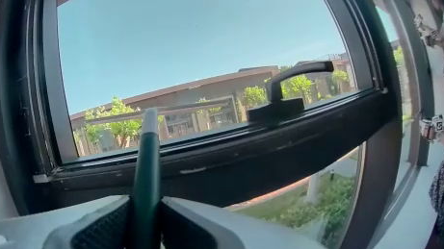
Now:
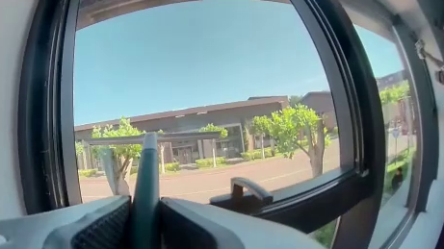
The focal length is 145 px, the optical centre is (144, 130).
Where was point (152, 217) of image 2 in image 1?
on the gripper
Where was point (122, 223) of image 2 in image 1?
on the gripper
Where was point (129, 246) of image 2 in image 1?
on the gripper
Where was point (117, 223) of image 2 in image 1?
on the gripper
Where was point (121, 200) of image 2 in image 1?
on the gripper
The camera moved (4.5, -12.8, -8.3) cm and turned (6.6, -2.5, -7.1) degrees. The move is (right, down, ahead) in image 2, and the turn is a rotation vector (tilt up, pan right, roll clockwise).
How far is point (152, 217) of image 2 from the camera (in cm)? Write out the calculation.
Same point in image 1: it moves with the camera, so can't triangulate
Depth ≈ 9.7 cm
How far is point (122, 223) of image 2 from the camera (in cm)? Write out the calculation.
Same point in image 1: it moves with the camera, so can't triangulate
Depth ≈ 9.1 cm
